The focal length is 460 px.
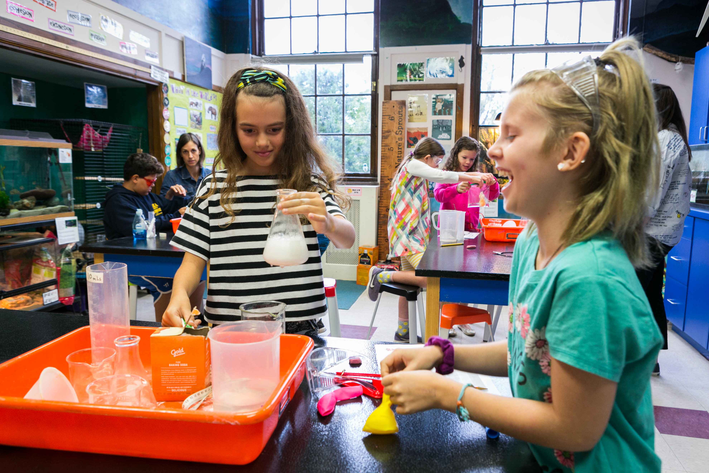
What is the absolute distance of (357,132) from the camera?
5.49 metres

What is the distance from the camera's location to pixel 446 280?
2.01 m

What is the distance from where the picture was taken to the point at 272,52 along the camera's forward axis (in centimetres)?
569

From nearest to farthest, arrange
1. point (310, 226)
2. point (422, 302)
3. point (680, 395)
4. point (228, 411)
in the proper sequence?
point (228, 411), point (310, 226), point (680, 395), point (422, 302)

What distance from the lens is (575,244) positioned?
0.64 m

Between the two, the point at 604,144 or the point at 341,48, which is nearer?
the point at 604,144

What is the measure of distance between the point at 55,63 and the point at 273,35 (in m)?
2.72

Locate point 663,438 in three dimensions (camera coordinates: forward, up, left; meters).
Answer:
(2.15, -0.94, -1.44)

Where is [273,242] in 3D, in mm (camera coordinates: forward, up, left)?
(1089, -14, 190)

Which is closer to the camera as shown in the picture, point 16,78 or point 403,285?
point 403,285

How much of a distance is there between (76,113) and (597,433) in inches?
214

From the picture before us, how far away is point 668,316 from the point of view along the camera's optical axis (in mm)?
3727

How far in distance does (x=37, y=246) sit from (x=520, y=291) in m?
3.66

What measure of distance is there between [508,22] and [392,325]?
356 centimetres

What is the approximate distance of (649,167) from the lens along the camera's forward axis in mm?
640

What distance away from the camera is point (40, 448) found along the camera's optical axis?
0.72m

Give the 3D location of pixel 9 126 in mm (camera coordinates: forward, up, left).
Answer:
(4051, 961, 3016)

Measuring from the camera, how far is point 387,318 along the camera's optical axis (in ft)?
13.1

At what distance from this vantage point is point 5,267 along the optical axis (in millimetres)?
3115

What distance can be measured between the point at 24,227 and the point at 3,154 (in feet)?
1.62

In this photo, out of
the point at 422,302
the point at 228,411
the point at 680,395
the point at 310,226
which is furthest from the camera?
the point at 422,302

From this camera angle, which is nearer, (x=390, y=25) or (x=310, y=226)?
(x=310, y=226)

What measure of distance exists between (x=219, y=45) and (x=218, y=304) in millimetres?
4940
